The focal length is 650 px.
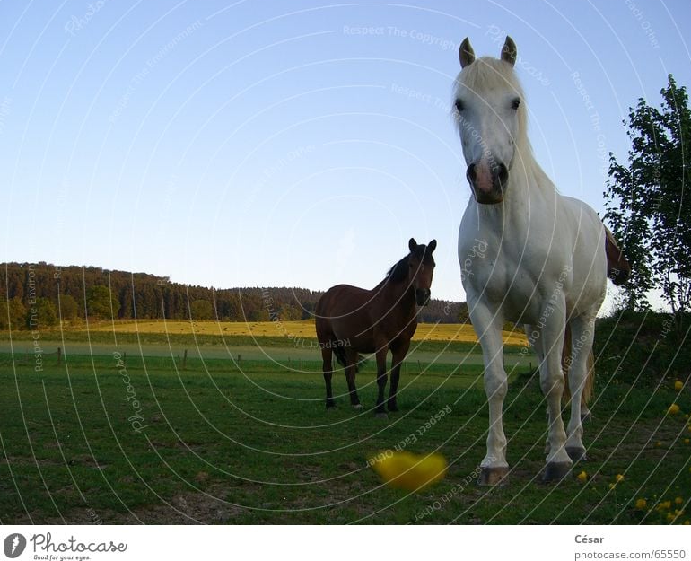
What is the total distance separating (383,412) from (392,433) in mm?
1846

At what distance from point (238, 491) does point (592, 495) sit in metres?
2.99

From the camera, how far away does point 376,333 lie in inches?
458

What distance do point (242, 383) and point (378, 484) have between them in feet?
43.7

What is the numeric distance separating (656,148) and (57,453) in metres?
11.9

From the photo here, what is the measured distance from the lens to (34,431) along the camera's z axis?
352 inches

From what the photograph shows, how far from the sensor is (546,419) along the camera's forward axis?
981cm

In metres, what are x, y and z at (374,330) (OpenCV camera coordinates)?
(0.53, 0.91, 11.69)

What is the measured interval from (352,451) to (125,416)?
5.01 meters

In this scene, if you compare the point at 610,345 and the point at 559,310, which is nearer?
the point at 559,310

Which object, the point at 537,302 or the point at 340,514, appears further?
the point at 537,302

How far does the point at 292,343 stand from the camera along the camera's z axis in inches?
1478

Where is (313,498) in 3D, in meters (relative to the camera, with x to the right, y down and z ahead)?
(-0.27, 1.83, 5.44)

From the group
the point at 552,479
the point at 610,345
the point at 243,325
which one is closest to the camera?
the point at 552,479

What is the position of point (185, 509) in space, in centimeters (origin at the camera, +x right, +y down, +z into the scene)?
(-128, 183, 518)

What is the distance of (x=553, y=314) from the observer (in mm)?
5918

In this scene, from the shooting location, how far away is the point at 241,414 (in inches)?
448

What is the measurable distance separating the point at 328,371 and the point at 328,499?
25.7 feet

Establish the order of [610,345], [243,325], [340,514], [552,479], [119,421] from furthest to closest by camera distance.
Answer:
1. [243,325]
2. [610,345]
3. [119,421]
4. [552,479]
5. [340,514]

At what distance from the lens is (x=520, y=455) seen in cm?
717

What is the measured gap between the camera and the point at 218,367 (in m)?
27.0

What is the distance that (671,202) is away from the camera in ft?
41.2

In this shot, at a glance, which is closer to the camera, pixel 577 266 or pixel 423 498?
pixel 423 498
